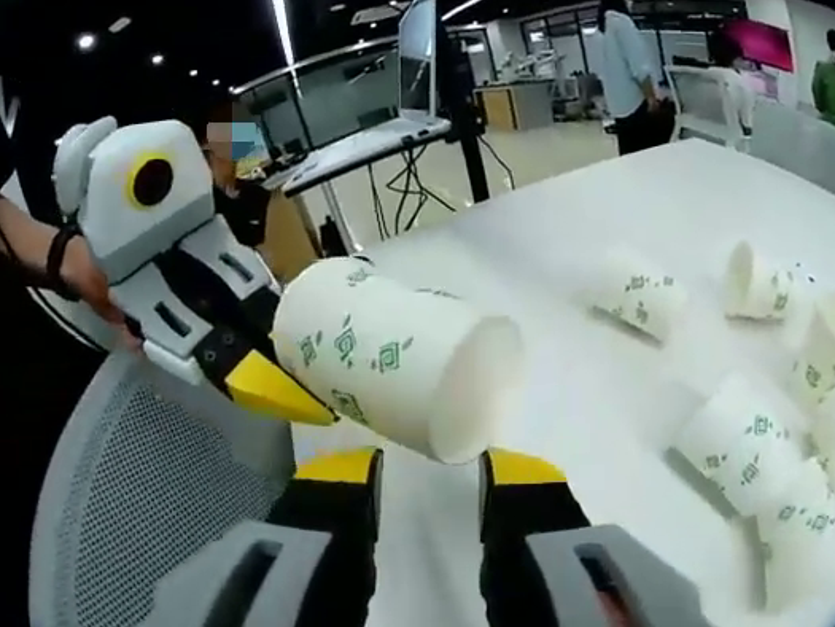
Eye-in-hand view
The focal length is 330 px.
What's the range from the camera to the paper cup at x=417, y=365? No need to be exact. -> 9 centimetres
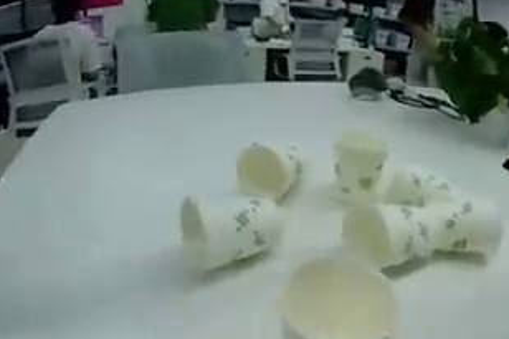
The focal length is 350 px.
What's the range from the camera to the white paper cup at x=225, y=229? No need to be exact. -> 30 centimetres
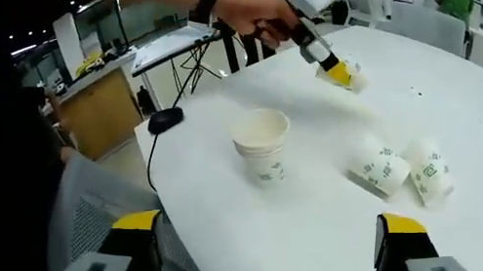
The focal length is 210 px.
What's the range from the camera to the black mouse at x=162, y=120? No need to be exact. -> 44 centimetres
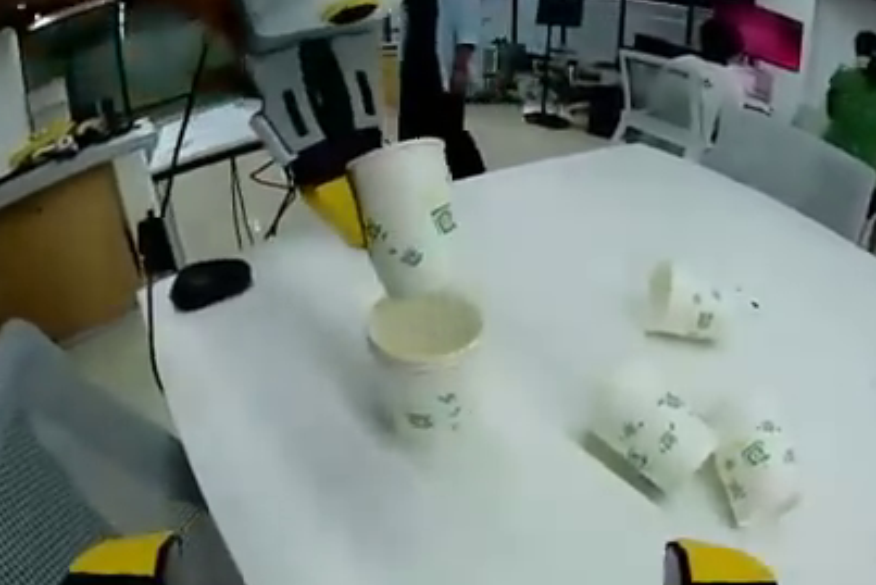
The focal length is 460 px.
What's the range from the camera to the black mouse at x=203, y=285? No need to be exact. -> 46 centimetres
